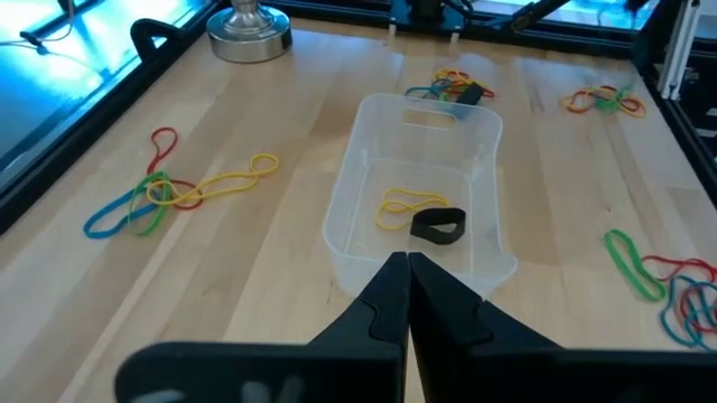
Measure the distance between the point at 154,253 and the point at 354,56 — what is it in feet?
1.351

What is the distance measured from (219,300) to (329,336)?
279 millimetres

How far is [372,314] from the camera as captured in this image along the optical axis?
67 millimetres

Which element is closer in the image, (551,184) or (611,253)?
(611,253)

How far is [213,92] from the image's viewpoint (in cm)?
49.7

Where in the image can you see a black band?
(438,225)

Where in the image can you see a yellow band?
(399, 206)

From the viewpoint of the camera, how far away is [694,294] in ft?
1.077

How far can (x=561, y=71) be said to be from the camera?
1.888ft

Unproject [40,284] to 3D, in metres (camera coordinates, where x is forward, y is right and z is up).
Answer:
(0.308, -0.276, -0.068)

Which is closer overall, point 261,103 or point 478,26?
point 261,103

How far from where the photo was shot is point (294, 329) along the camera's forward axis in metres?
0.294

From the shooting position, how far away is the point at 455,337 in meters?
0.061

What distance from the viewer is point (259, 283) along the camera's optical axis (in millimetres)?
318

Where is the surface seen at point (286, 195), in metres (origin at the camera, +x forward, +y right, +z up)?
(0.384, -0.080, 0.011)

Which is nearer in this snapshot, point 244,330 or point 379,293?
point 379,293

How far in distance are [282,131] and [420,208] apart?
0.200 meters

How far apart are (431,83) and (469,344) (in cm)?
52.6

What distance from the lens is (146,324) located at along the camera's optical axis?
0.291 meters
